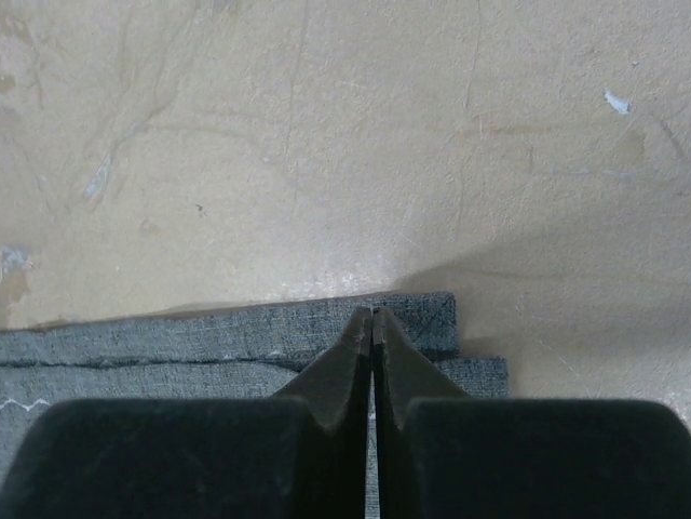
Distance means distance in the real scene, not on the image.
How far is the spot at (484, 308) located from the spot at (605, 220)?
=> around 0.045 m
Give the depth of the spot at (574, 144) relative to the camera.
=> around 0.131 m
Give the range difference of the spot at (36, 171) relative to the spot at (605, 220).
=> around 0.083 m
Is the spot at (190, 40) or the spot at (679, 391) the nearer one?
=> the spot at (679, 391)
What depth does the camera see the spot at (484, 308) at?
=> around 0.149 m
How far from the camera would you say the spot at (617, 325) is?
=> around 0.134 m
